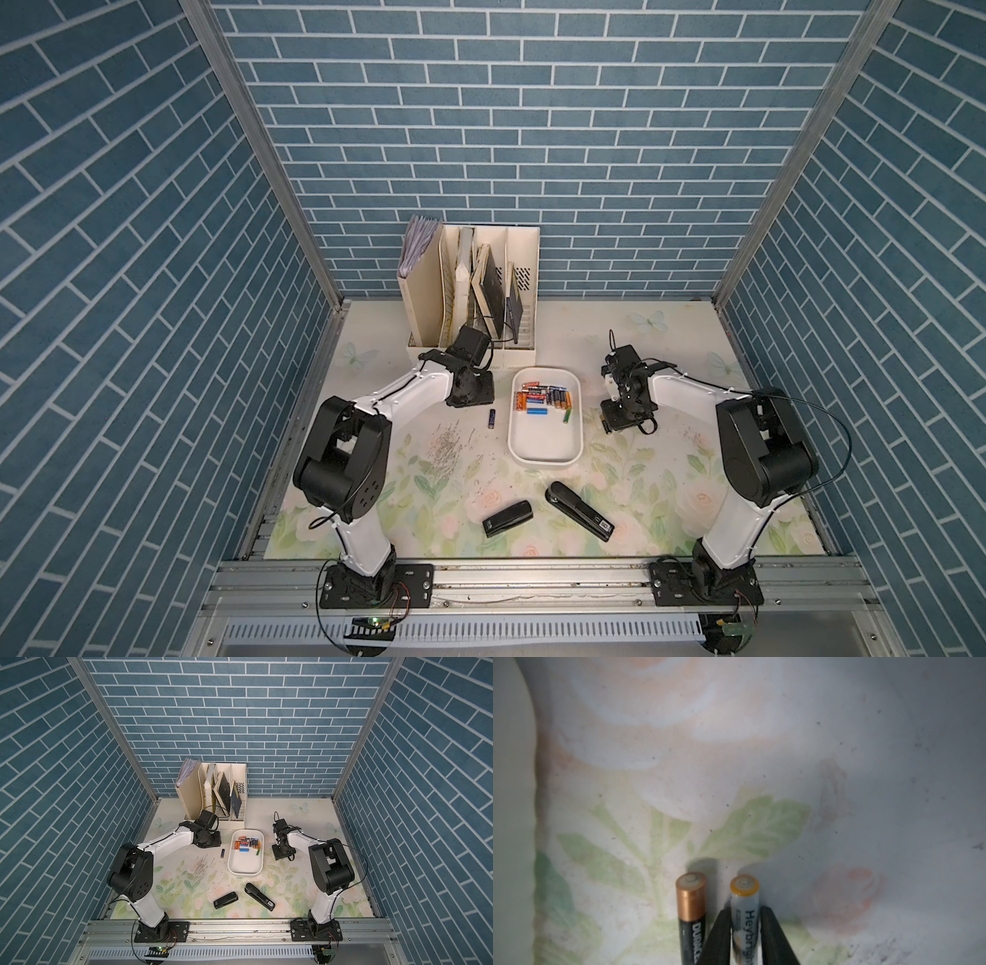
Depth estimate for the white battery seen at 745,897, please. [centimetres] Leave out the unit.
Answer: 7.8
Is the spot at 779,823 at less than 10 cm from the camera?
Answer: Yes
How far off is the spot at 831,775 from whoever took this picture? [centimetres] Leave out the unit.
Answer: 7.8
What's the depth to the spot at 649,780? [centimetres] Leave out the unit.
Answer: 7.7
